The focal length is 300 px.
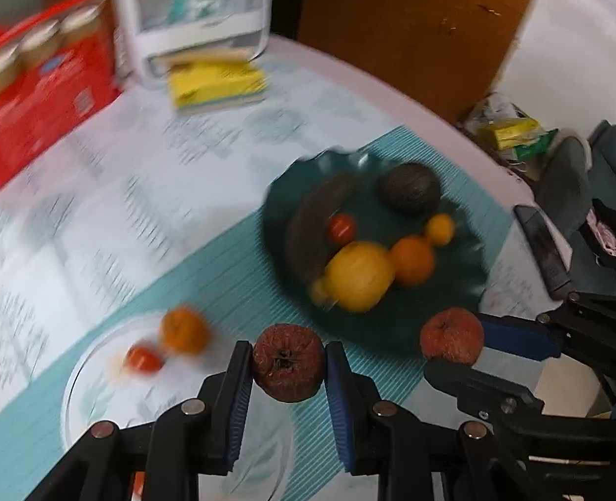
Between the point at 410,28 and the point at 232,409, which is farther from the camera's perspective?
the point at 410,28

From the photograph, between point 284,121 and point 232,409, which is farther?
point 284,121

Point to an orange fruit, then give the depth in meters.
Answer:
(413, 258), 0.254 meters

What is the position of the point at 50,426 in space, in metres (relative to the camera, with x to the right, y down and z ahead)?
(-0.222, 0.149, 0.156)

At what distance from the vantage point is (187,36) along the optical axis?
1.192ft

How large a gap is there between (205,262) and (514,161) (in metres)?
1.582

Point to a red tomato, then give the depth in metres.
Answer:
[144, 359], 0.192 metres

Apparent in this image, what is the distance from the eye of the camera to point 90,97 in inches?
13.46

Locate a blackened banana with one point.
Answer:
[315,222]

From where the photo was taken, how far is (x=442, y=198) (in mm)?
336

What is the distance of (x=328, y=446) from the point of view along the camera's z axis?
20.0 cm

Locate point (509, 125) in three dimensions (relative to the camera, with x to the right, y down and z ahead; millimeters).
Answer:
(983, -621, 1137)

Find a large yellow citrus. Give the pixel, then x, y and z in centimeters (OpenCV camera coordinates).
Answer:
[359,275], at (3.9, 1.9, 22.7)

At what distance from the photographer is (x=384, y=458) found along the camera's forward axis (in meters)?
0.063

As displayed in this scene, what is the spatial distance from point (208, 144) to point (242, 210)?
0.119m

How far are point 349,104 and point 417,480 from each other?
0.495 m

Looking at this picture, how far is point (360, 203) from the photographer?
323 millimetres

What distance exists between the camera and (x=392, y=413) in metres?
0.073

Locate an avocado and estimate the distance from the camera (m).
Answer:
(409, 187), 0.295 m

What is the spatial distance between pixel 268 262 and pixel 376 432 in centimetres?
18.7

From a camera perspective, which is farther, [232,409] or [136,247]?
[136,247]

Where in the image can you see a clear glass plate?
(98,384)

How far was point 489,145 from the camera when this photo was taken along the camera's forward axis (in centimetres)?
126.3
